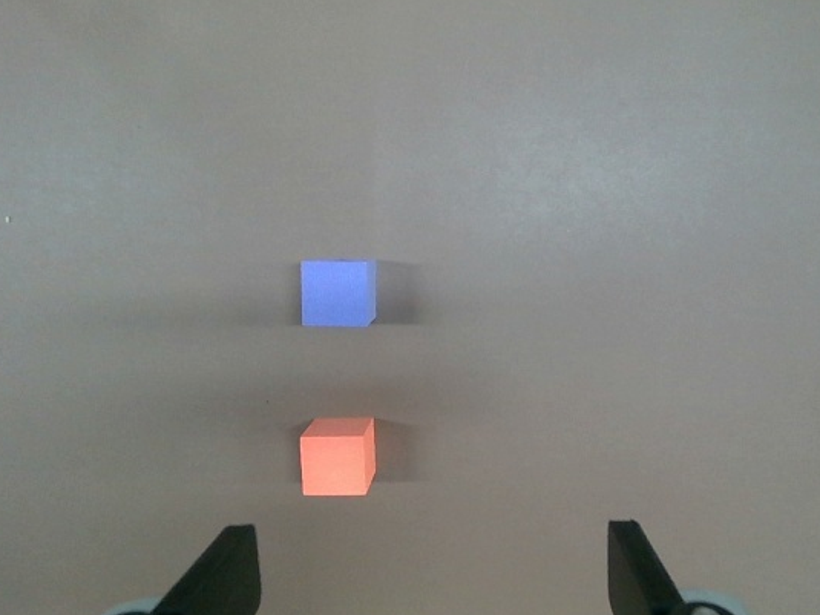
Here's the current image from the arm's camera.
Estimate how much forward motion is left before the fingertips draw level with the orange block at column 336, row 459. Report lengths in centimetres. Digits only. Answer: 39.9
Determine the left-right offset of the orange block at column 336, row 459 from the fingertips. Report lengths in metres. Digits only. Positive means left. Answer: 0.117
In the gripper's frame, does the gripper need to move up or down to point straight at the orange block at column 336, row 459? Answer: down
